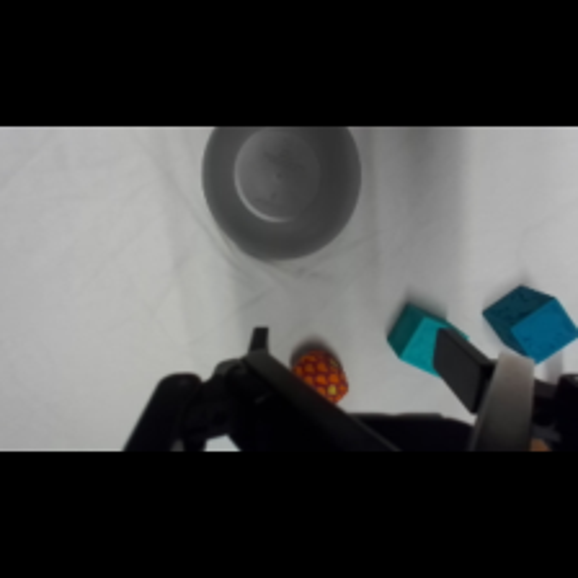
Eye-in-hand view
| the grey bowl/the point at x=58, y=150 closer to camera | the grey bowl |
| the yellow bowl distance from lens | not found |
